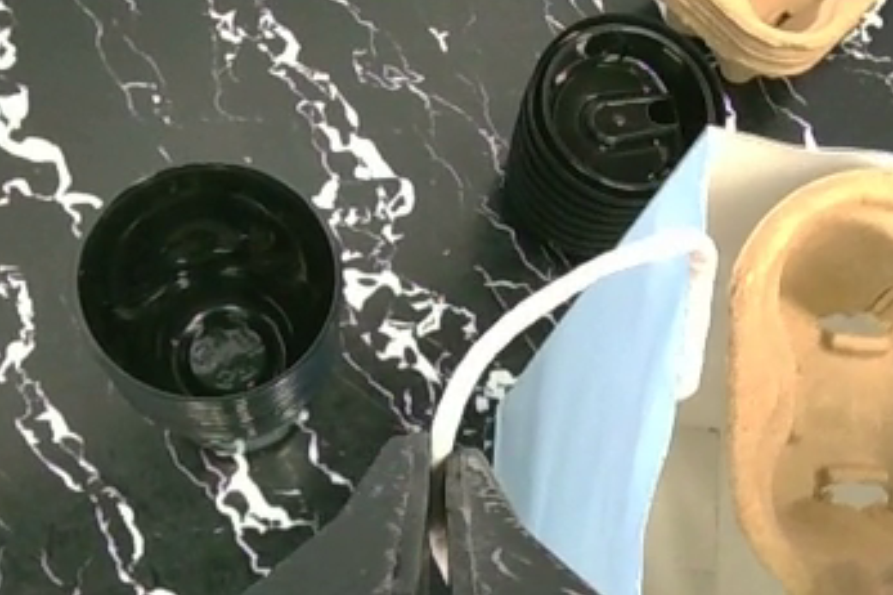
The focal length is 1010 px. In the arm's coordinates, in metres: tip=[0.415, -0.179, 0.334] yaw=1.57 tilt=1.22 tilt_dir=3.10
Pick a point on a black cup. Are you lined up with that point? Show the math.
Black cup: at (621, 94)
Going straight down, the gripper lands at: (443, 471)
Offset right in the picture ≈ 0.109 m
Offset up in the picture ≈ 0.235 m
Picture right, in the arm's axes = (cos(yaw), sin(yaw)) = (cos(1.57), sin(1.57)) = (0.001, 1.000)
Picture up, in the arm's axes = (-sin(yaw), cos(yaw)) = (-1.000, 0.001)
Move = offset right × picture right + offset up × picture up = 0.109 × (0.001, 1.000) + 0.235 × (-1.000, 0.001) = (-0.235, 0.109) m
Target = tip + move = (0.415, -0.179) + (-0.235, 0.109) = (0.180, -0.070) m
Distance to move = √((-0.235)² + 0.109²) = 0.259 m
Lined up (within 0.02 m)? 0.259 ≥ 0.02, so no
